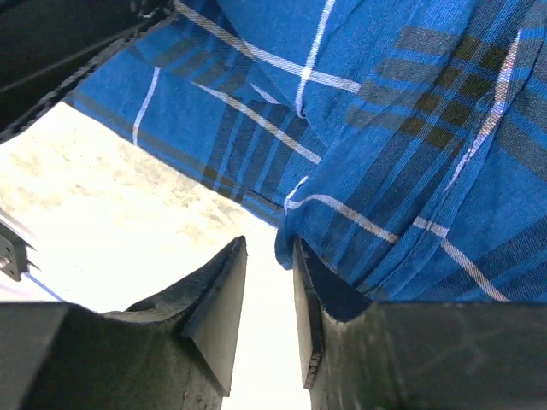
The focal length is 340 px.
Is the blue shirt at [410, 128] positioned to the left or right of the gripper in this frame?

Right, I think.

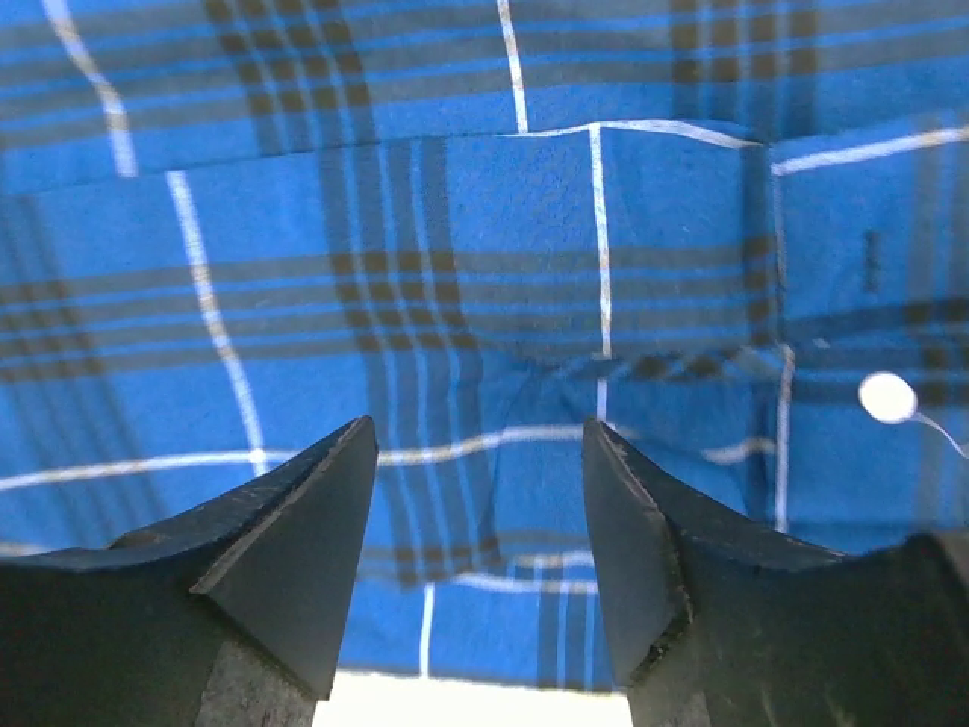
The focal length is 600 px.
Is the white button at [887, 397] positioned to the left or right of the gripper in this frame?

Right, I think.

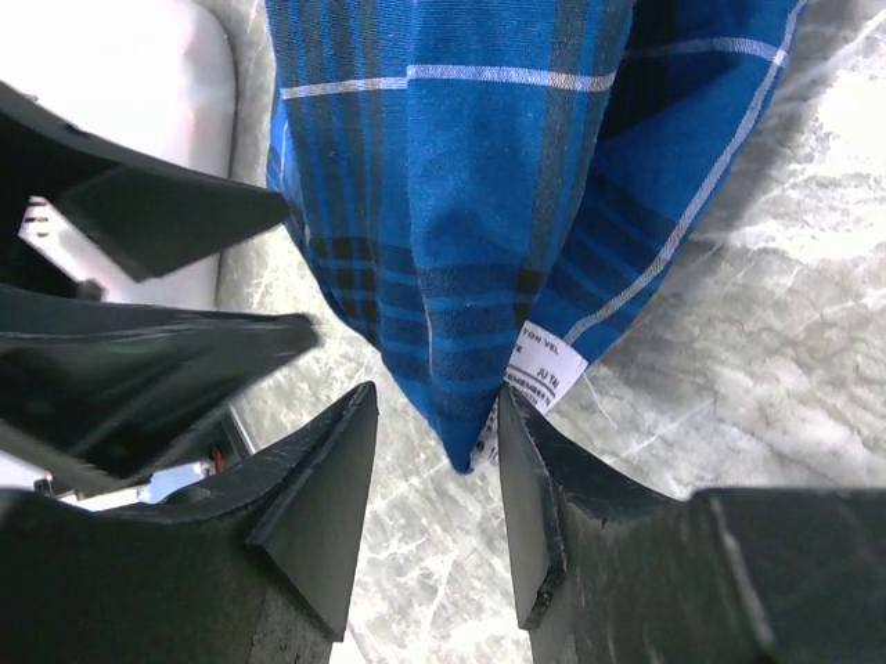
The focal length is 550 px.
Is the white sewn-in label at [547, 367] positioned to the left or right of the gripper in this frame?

Right, I think.

